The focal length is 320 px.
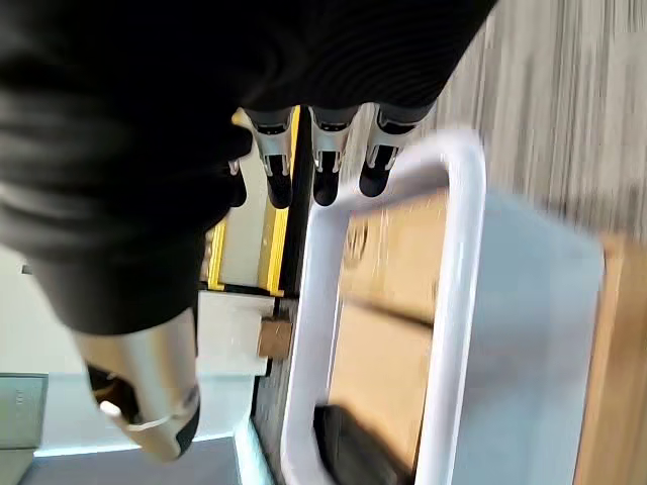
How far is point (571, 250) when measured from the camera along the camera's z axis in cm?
27.5

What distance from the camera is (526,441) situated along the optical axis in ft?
0.815

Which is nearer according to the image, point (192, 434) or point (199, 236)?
point (199, 236)

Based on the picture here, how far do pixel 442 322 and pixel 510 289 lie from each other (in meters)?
0.083

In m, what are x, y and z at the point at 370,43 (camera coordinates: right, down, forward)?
(0.012, -0.042, 0.062)

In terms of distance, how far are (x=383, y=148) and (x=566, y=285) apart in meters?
0.238

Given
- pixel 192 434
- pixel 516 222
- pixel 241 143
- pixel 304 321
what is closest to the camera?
pixel 241 143

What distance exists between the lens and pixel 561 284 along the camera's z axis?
268 millimetres

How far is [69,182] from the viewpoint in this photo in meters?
0.047

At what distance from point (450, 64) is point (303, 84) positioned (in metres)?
0.034

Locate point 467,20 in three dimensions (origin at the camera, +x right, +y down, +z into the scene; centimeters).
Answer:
(3.1, -4.6, 6.2)

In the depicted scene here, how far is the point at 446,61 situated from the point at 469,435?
0.236m

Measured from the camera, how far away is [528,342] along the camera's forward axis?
0.813ft

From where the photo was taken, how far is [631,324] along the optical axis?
0.960 feet

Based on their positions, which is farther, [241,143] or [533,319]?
[533,319]

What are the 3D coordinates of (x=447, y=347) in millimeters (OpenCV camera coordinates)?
(82, 52, 188)

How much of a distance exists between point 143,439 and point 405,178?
26.2 cm

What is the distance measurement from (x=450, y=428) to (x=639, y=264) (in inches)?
10.83

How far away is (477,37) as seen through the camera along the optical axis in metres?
0.711

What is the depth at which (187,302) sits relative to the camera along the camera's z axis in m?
0.065

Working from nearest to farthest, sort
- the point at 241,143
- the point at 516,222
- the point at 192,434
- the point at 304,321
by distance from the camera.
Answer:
the point at 241,143 → the point at 192,434 → the point at 516,222 → the point at 304,321

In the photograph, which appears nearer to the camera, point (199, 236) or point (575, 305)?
point (199, 236)

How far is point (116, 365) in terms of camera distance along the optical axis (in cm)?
6.3
